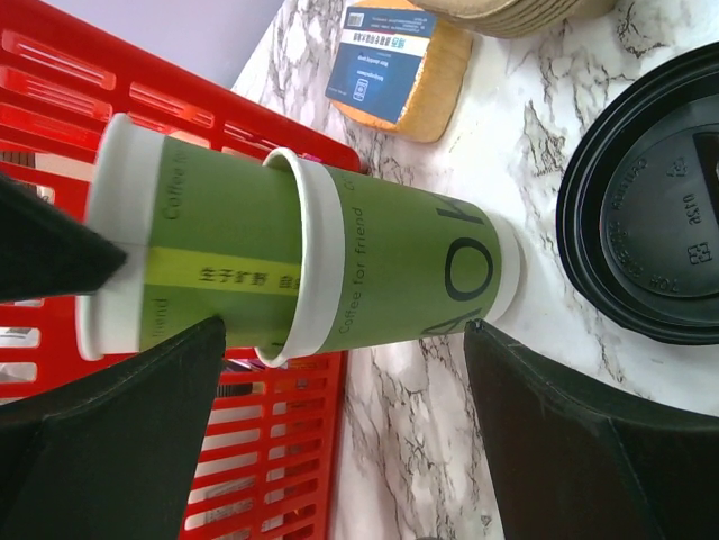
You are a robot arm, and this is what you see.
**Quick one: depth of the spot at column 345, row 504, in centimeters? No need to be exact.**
roughly 31 centimeters

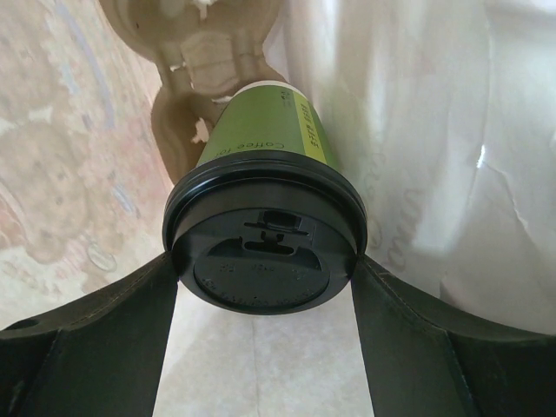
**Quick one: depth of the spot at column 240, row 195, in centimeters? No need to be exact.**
roughly 12 centimeters

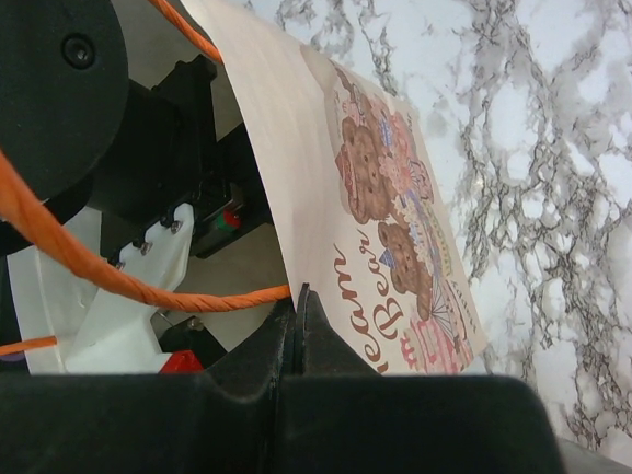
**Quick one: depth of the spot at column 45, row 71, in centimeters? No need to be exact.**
roughly 8 centimeters

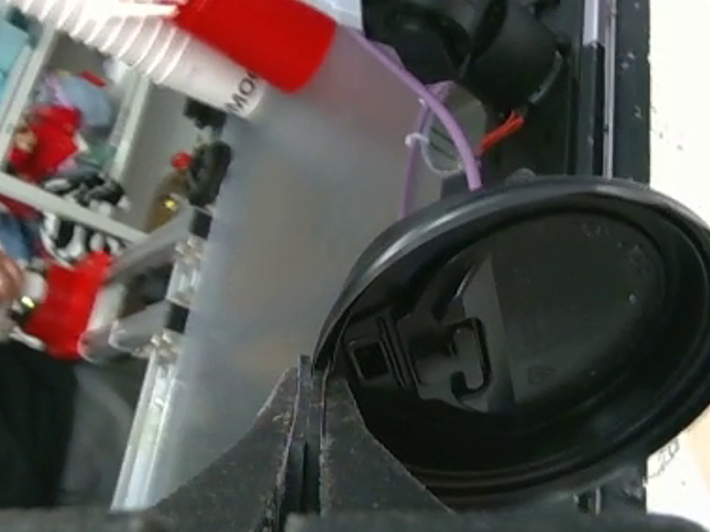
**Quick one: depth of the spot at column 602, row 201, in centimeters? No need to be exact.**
roughly 13 centimeters

